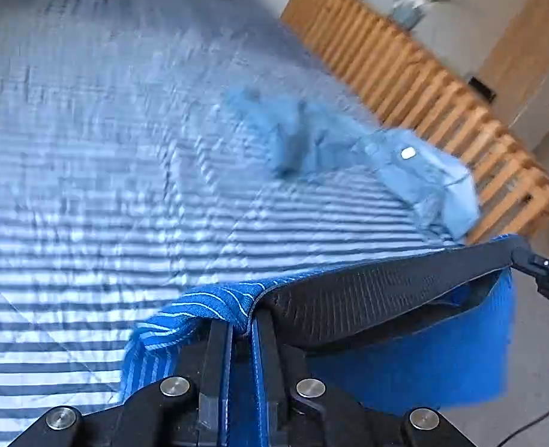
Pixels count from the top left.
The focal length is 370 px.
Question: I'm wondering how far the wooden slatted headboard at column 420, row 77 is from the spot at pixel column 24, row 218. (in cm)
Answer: 100.0 centimetres

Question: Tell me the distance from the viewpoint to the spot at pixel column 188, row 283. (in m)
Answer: 0.412 metres

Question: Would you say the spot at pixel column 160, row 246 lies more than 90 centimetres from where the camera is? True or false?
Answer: false

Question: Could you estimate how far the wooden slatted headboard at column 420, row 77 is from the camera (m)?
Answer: 0.930 metres

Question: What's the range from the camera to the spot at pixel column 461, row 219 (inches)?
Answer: 30.6 inches

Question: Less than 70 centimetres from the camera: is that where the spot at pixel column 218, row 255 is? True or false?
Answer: true

